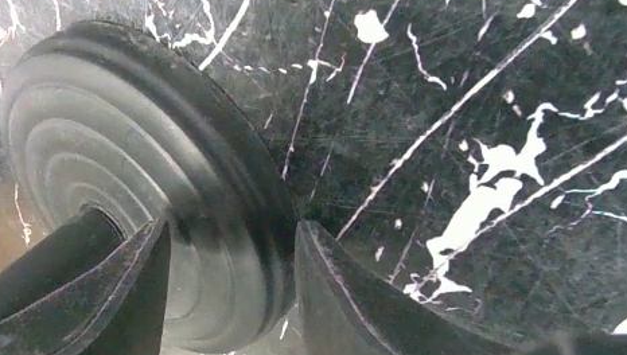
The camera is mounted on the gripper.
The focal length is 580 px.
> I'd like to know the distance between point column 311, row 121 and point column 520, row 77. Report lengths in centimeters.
~4.6cm
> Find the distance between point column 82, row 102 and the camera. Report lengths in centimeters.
~15.3cm
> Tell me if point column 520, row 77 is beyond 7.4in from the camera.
no
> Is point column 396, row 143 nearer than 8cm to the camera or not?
no
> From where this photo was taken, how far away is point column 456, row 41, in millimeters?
~106mm
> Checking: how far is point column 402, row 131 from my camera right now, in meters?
~0.122m
